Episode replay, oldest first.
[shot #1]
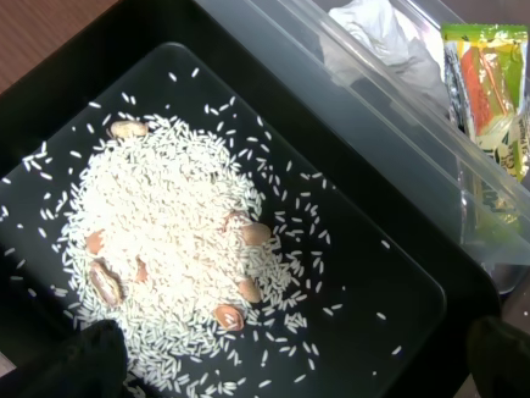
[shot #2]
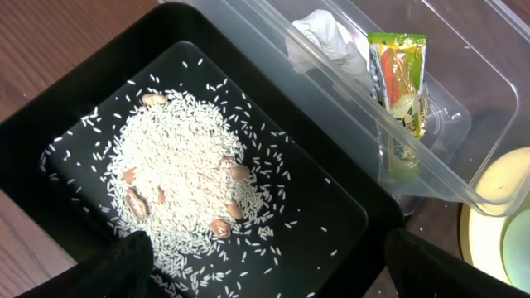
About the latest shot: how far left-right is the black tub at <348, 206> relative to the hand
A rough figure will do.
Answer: Right: 0.08 m.
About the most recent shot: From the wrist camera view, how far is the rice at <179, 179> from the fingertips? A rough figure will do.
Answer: 0.15 m.
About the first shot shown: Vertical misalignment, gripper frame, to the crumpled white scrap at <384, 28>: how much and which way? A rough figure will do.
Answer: Up: 0.06 m.
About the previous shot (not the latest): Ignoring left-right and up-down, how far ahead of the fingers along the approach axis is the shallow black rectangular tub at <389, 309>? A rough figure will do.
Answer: 0.12 m.
